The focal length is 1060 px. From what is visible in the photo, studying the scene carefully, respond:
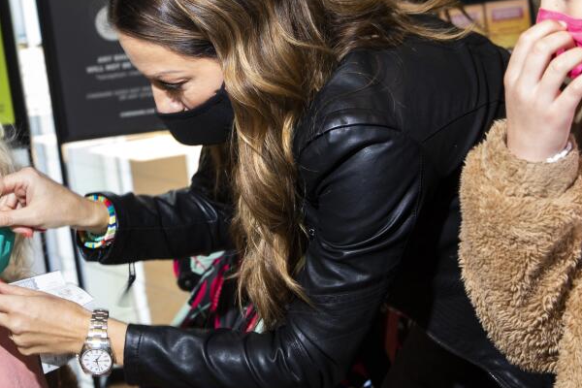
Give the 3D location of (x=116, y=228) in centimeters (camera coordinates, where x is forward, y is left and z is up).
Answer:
(234, 39, -8)

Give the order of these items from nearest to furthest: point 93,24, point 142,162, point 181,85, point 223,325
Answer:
point 181,85, point 223,325, point 93,24, point 142,162

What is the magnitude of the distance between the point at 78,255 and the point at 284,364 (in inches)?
78.8

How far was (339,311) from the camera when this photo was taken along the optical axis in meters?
1.83

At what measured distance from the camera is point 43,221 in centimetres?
212

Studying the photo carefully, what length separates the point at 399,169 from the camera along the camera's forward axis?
1.77 metres

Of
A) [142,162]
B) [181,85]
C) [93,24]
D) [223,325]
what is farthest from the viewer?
[142,162]

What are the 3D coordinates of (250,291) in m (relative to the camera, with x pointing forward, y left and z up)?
(2.00, 0.08, -0.18)

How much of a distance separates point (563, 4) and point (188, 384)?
2.98 feet

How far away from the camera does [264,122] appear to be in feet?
6.08

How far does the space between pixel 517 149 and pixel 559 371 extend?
1.21 ft

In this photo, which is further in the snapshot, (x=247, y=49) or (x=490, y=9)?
(x=490, y=9)

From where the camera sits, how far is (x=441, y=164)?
187cm

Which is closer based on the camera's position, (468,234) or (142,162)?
(468,234)

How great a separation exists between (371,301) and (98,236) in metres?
0.78

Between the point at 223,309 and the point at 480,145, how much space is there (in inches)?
40.7

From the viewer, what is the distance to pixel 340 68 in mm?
1868

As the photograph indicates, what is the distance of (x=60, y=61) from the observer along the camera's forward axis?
12.5 feet

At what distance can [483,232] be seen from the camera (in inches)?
63.7

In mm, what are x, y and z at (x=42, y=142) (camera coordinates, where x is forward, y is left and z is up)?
(8970, 2121, 443)

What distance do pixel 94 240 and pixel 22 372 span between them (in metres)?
0.35

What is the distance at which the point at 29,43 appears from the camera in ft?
46.7
